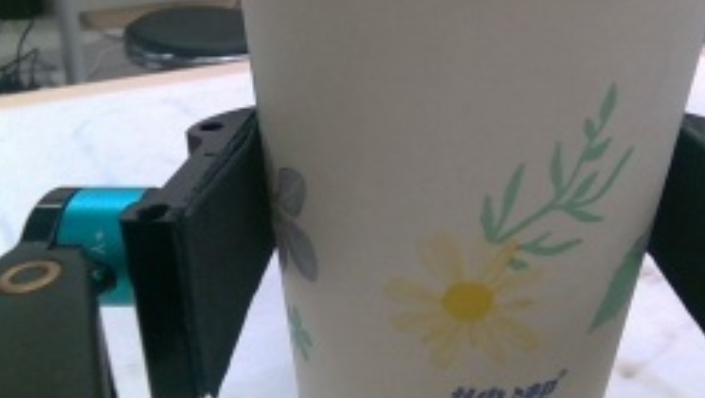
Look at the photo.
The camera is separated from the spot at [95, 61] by 2105 mm.
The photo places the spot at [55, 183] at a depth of 337 mm.
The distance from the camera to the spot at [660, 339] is 261 mm.
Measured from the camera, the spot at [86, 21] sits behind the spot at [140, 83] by 1841 mm.
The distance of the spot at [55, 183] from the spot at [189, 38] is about 911 mm.
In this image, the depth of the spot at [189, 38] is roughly 1183 mm.
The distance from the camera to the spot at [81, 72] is 1747 mm.
